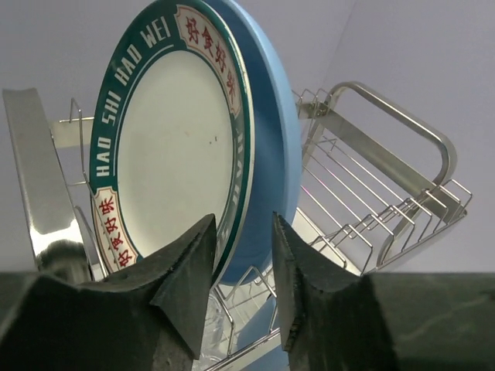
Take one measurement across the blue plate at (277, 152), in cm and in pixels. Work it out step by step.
Real span ≈ 13.4 cm
Edges: (250, 15), (263, 269)
Apparent span = sqrt((263 - 250)^2 + (269 - 15)^2) = 254 px
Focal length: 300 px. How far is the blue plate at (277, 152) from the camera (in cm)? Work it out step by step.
Distance = focal length * real span / apparent span = 300 * 13.4 / 254 = 15.8 cm
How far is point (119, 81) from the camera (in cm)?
24.0
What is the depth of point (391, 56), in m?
0.55
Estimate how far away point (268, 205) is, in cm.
15.9
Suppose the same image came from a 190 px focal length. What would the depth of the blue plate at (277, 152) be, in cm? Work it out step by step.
Distance = focal length * real span / apparent span = 190 * 13.4 / 254 = 10.0 cm
